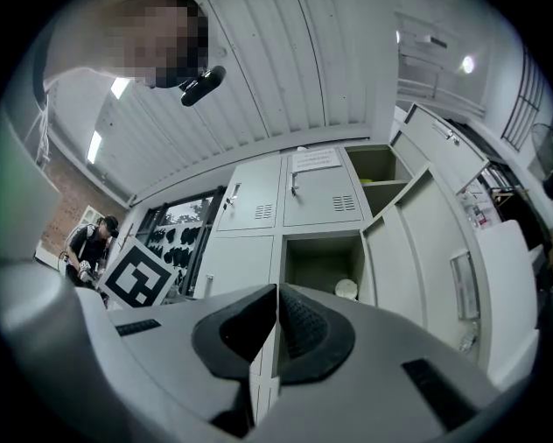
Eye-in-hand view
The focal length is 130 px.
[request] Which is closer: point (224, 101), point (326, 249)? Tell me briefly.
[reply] Should be point (326, 249).
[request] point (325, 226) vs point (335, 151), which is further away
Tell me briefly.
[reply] Point (335, 151) lies farther out.
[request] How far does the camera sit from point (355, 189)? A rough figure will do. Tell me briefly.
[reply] 43 cm or so.
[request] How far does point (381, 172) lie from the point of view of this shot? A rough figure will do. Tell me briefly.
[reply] It's 62 cm away.
